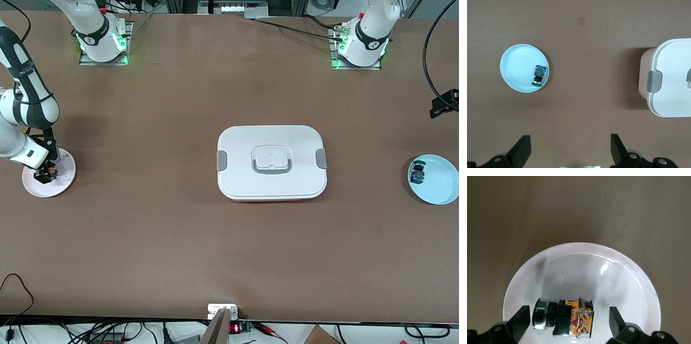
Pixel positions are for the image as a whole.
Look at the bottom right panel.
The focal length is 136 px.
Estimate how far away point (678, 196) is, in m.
0.15
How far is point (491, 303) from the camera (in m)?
0.18
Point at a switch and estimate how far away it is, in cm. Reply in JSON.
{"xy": [572, 317], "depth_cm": 14.7}
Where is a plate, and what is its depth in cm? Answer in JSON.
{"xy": [582, 271], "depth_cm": 16.4}
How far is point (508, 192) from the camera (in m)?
0.16
